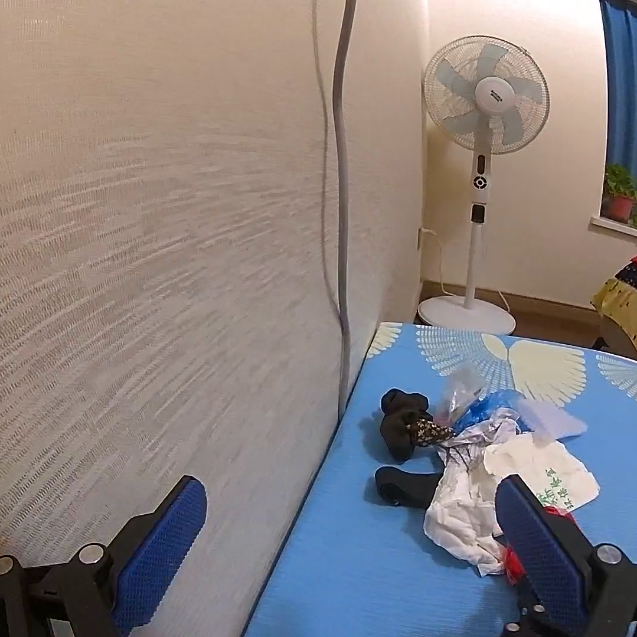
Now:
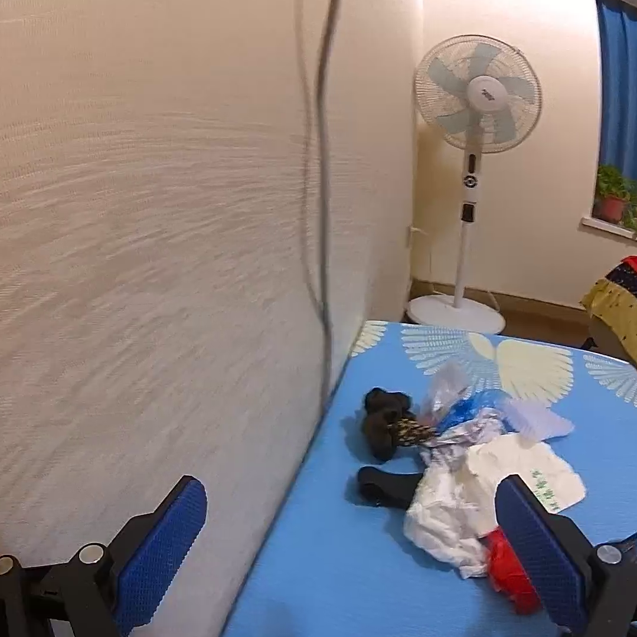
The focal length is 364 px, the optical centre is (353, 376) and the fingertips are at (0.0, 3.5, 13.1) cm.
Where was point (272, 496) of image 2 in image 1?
[294, 496]
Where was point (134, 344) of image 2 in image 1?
[165, 347]
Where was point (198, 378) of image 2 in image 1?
[226, 380]
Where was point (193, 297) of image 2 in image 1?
[220, 301]
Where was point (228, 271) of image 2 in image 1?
[253, 275]
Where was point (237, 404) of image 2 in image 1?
[262, 406]
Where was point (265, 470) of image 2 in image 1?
[286, 471]
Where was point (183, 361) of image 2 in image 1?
[212, 364]
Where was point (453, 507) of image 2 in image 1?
[471, 505]
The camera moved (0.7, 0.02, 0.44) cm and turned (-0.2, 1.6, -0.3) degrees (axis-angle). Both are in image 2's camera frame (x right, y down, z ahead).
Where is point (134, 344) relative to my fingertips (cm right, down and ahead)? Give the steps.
Match in image 1: (165, 347)
Lens distortion: too large to triangulate
Estimated depth: about 11.3 cm
Right of the camera: about -7.8 cm
Down from the camera: about -1.1 cm
Offset = (right, down, depth) - fingertips = (-7.8, -1.1, 11.3) - (0.0, 3.5, 13.1) = (-7.8, -4.6, -1.8) cm
If I closed now, would that point be between the fingertips? no
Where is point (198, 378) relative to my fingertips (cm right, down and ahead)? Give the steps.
Match in image 1: (226, 380)
Lens distortion: too large to triangulate
Estimated depth: about 15.8 cm
Right of the camera: about -7.2 cm
Down from the camera: about 0.1 cm
Offset = (right, down, depth) - fingertips = (-7.2, 0.1, 15.8) - (0.0, 3.5, 13.1) = (-7.2, -3.4, 2.7) cm
If I closed now, would that point be between the fingertips? no
